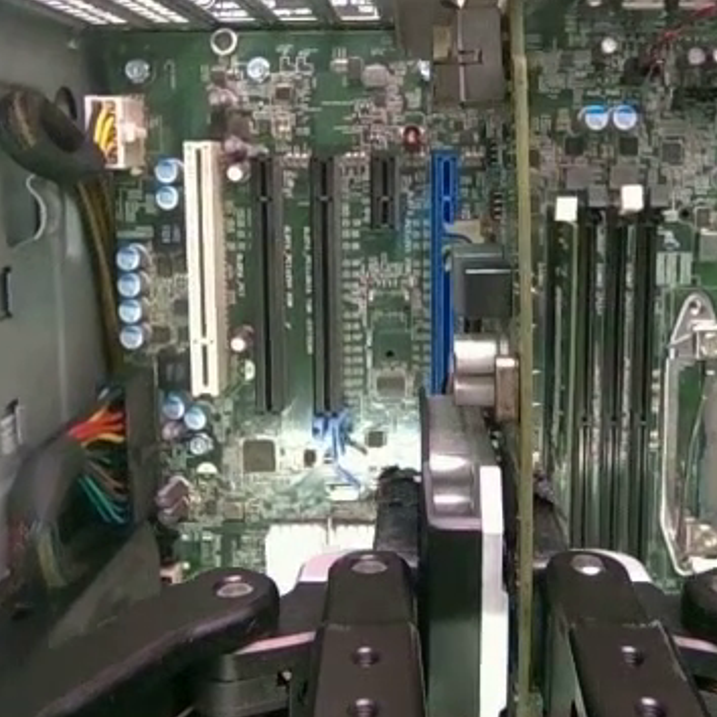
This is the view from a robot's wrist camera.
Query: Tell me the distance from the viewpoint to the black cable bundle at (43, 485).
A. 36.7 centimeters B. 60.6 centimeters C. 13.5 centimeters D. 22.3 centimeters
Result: D
